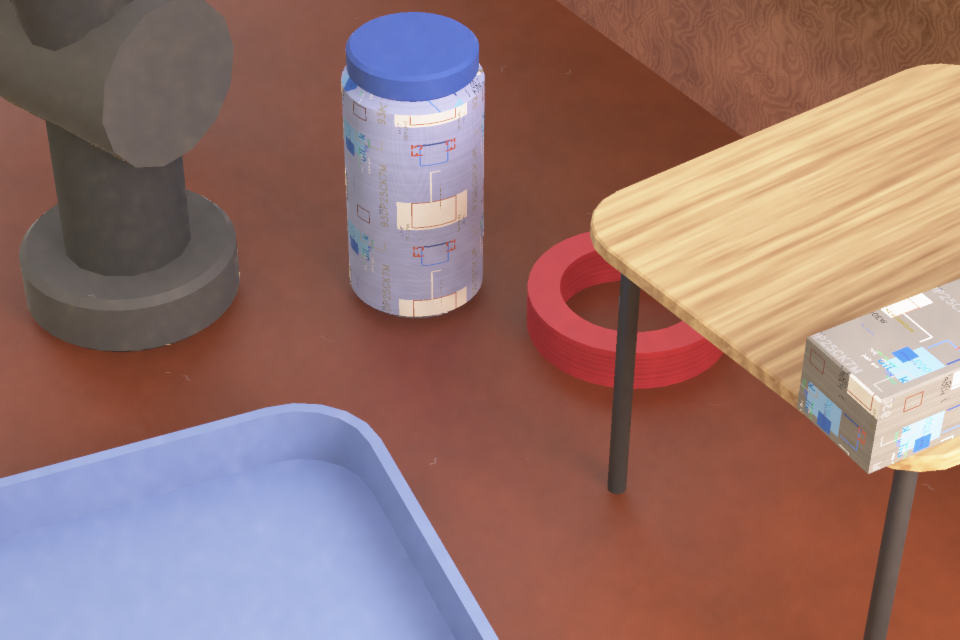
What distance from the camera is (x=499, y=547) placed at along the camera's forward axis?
934 millimetres

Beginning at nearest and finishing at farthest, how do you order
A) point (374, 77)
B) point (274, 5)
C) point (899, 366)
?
1. point (899, 366)
2. point (374, 77)
3. point (274, 5)

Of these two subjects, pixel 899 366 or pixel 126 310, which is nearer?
pixel 899 366

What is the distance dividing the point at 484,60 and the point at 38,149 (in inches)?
11.49

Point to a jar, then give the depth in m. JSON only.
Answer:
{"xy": [414, 163], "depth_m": 1.002}

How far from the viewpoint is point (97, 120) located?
948 millimetres

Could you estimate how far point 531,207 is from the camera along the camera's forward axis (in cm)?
115.5

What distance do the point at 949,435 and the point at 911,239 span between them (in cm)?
13.2

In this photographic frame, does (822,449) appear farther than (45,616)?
Yes

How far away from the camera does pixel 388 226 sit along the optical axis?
102.9 cm

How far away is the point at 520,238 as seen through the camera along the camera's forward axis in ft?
3.708

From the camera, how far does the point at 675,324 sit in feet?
3.379

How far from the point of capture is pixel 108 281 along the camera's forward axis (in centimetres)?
103.8

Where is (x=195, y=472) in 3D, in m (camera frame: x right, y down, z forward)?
(-0.138, 0.074, 0.958)

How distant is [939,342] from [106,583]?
1.313ft

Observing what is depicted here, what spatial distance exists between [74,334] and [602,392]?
0.280 meters

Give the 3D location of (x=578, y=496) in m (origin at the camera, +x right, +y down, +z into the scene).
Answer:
(0.048, 0.086, 0.962)

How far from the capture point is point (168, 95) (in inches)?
38.39
